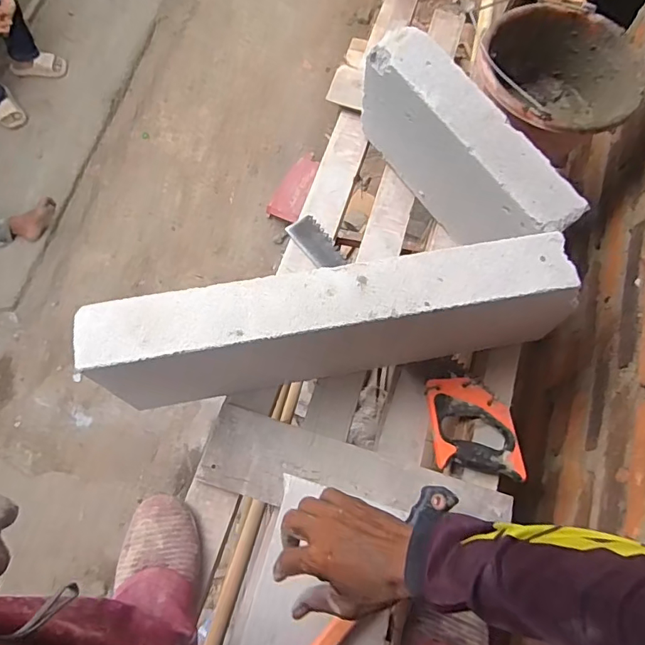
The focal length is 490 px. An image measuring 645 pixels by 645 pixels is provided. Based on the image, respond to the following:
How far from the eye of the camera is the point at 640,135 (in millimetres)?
842

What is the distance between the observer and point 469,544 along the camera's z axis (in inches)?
14.86

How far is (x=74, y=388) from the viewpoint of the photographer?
7.388 feet

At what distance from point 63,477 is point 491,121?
2.231m

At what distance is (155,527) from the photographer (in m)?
0.616

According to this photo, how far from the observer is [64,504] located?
213.4 centimetres

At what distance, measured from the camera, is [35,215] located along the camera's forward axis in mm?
2426

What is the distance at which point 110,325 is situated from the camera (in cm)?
53.2

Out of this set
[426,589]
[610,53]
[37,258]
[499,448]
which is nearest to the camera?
[426,589]

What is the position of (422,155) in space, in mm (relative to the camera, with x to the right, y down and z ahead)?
(154, -257, 757)

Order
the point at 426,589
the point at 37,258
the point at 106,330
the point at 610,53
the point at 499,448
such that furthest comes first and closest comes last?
the point at 37,258, the point at 610,53, the point at 499,448, the point at 106,330, the point at 426,589

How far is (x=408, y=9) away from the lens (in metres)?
1.048

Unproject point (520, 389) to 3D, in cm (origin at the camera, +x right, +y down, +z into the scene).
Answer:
(44.9, 15.3, 111.3)

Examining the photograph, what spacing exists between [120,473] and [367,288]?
1977 mm

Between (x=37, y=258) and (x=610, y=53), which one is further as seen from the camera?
(x=37, y=258)

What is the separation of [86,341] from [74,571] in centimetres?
198.7

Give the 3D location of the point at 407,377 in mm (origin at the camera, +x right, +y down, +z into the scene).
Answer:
(126, 81, 727)

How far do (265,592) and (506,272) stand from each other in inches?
17.69

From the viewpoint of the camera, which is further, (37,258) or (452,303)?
(37,258)

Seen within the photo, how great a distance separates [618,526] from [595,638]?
370 mm

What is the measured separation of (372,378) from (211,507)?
11.09 inches

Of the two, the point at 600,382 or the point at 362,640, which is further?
the point at 600,382

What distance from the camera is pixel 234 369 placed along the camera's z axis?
2.388 feet
